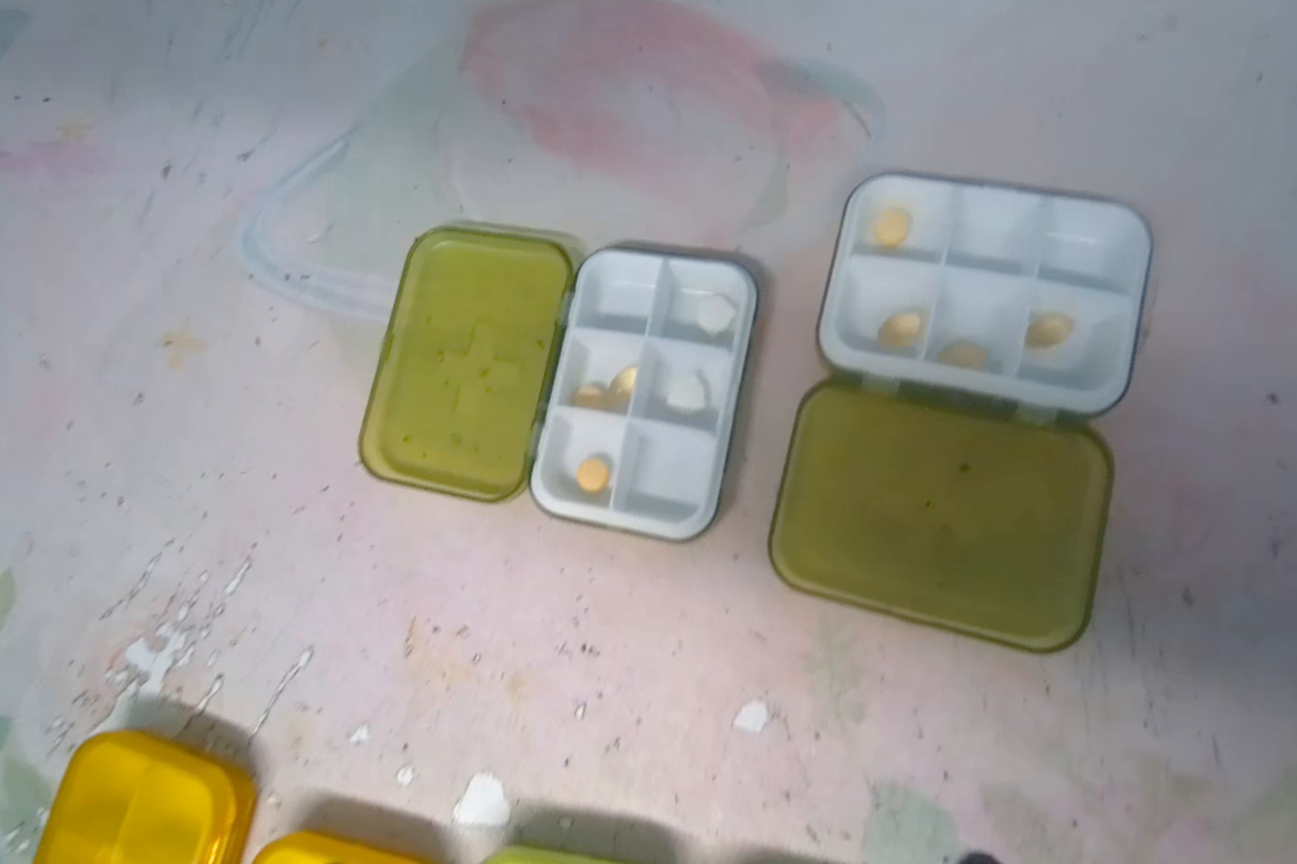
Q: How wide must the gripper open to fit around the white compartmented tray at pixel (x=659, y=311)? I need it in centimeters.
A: 7.0 cm.
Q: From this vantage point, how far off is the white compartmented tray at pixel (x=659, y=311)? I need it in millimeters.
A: 244 mm.
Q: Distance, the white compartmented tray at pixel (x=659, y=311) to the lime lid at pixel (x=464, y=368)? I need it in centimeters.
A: 8.3 cm.
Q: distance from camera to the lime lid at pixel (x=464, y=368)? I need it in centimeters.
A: 26.6 cm.
